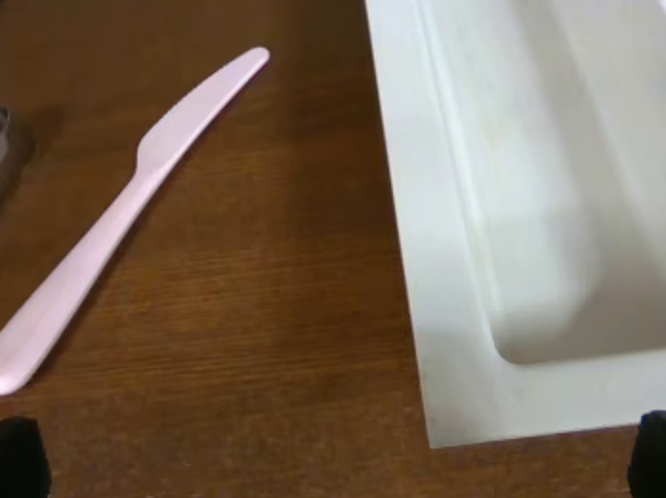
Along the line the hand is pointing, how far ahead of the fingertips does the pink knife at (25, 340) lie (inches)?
4 inches forward.
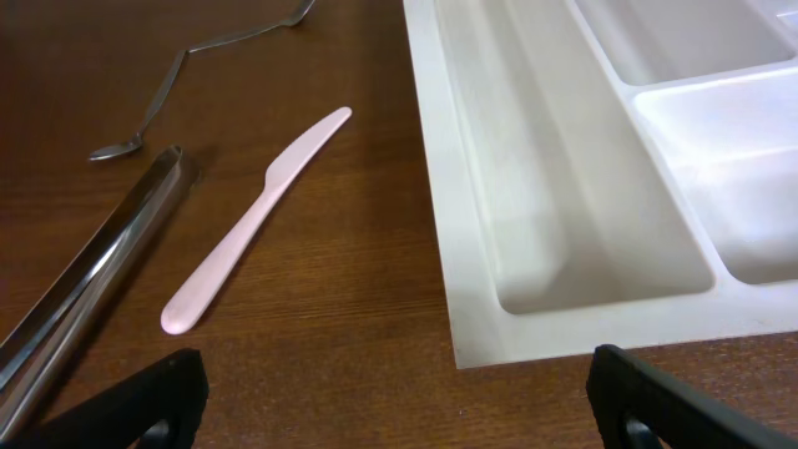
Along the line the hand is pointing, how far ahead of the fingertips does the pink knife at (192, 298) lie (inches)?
4 inches forward.
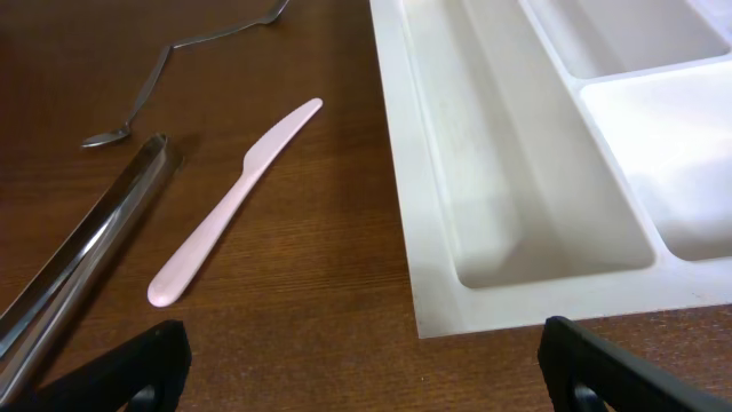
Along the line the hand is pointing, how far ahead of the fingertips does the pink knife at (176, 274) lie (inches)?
4 inches forward.
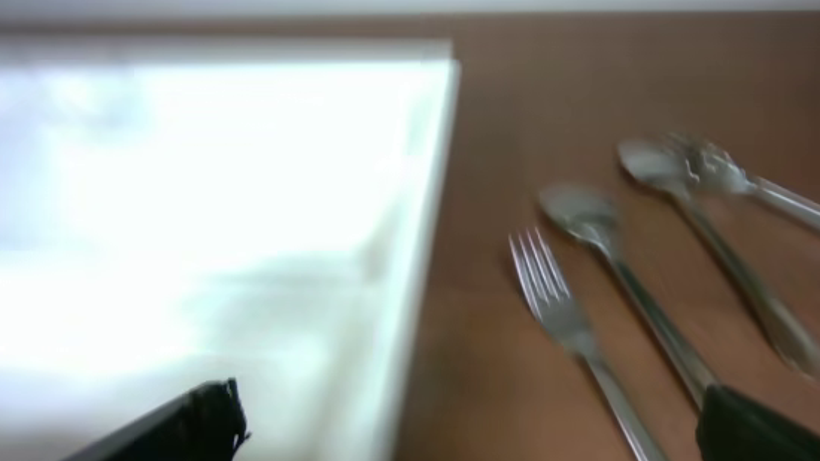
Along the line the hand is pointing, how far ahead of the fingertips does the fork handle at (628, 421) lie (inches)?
4 inches forward.
